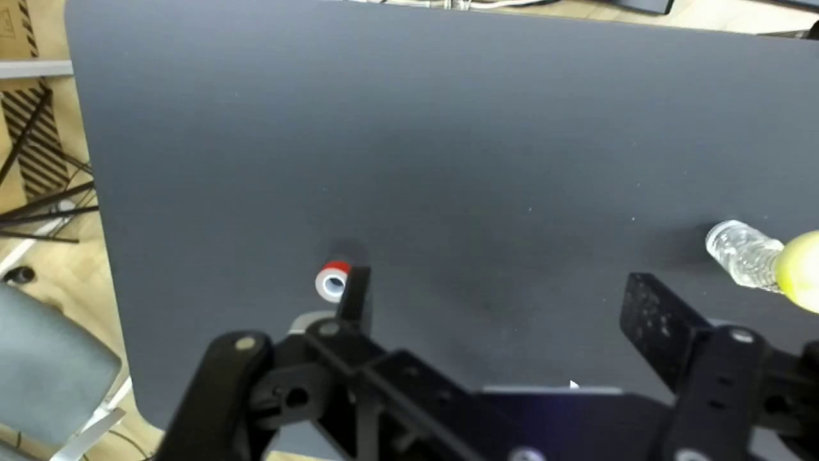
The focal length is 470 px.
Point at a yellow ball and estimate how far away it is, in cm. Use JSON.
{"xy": [797, 261], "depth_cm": 40.0}
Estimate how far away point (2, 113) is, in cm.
145.6
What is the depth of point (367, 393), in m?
0.09
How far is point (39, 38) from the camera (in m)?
1.50
